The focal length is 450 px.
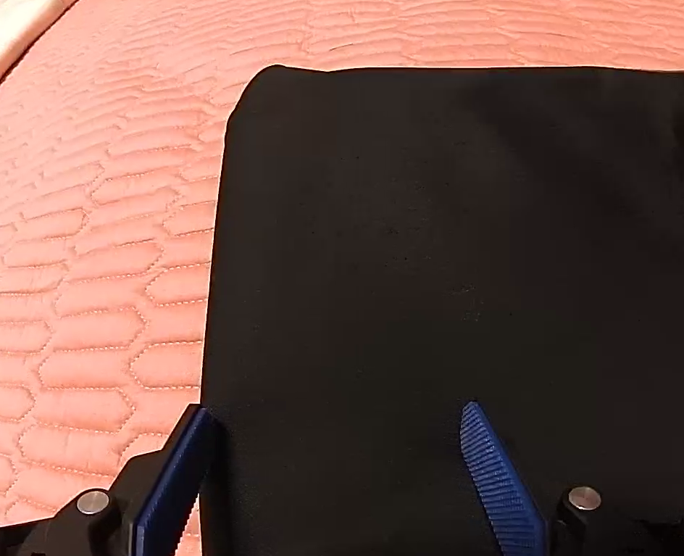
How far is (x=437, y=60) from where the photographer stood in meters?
0.231

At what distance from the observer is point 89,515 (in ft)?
0.211

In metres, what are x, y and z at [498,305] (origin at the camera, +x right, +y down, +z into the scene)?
(0.051, 0.009, 0.142)

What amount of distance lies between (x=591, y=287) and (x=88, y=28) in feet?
1.801

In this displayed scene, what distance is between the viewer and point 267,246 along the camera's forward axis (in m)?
0.168

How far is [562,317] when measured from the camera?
0.447ft

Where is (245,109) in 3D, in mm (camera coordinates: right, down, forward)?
(-49, -88, 218)

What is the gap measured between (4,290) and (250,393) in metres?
0.178

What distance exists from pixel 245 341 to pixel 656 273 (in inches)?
5.97

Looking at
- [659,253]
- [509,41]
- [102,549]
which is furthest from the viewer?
[509,41]

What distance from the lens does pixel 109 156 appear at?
0.243m

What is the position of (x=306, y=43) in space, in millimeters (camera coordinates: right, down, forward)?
(-23, -152, 264)

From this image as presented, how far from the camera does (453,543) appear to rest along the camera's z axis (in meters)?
0.106

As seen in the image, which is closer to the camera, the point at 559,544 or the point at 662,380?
the point at 559,544

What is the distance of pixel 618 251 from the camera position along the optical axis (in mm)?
146

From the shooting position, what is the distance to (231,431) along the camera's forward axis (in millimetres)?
133

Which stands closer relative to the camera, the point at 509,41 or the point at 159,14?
the point at 509,41

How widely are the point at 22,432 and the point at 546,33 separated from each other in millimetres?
362

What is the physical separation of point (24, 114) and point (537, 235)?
0.424m

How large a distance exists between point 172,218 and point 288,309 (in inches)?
3.49

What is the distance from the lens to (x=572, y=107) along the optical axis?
18.5 cm

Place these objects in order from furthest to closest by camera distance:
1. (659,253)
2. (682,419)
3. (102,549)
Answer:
1. (659,253)
2. (682,419)
3. (102,549)

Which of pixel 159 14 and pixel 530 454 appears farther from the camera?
pixel 159 14
